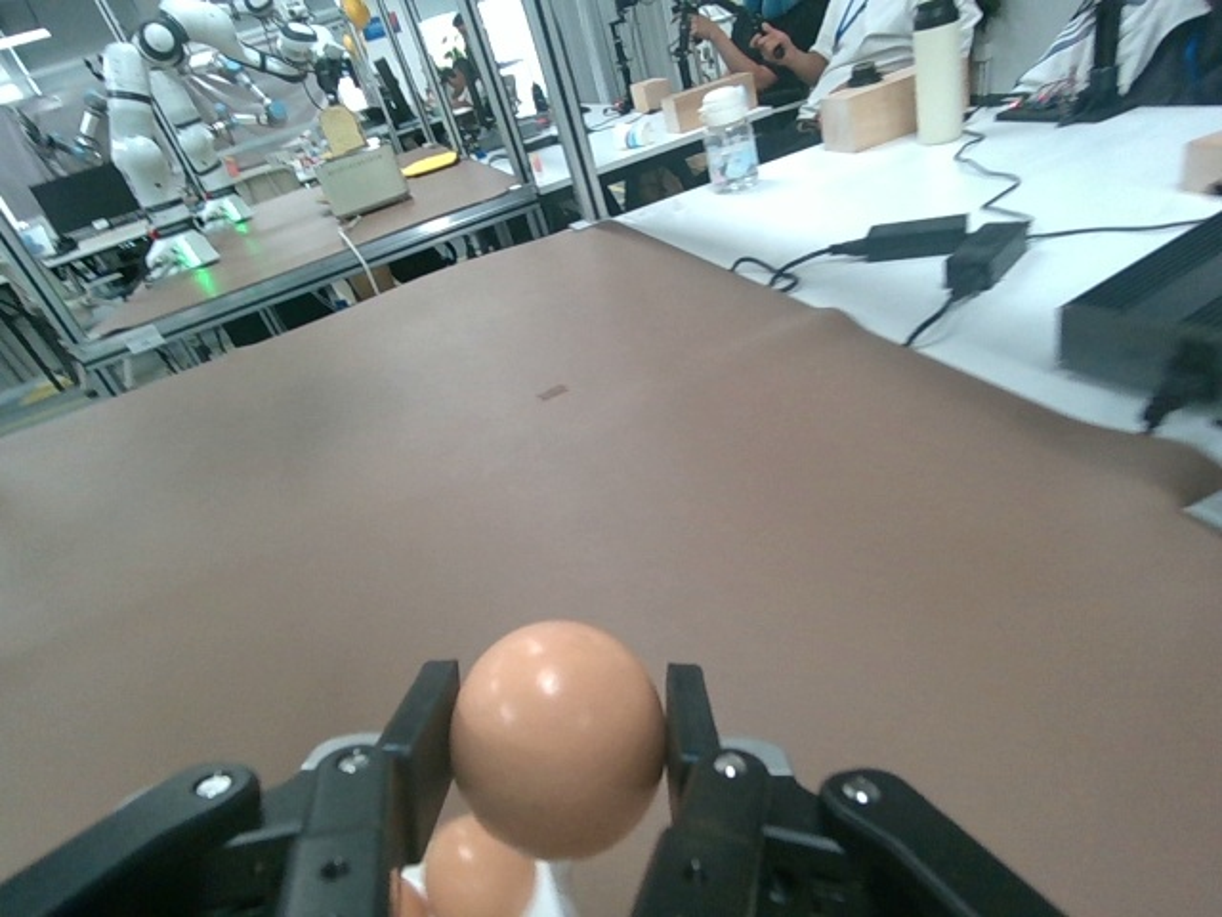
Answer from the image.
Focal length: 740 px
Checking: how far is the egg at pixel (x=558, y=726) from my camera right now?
Around 13.1 cm
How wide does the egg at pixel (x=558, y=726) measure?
Around 4.0 cm
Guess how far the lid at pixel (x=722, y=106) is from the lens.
Around 119.4 cm
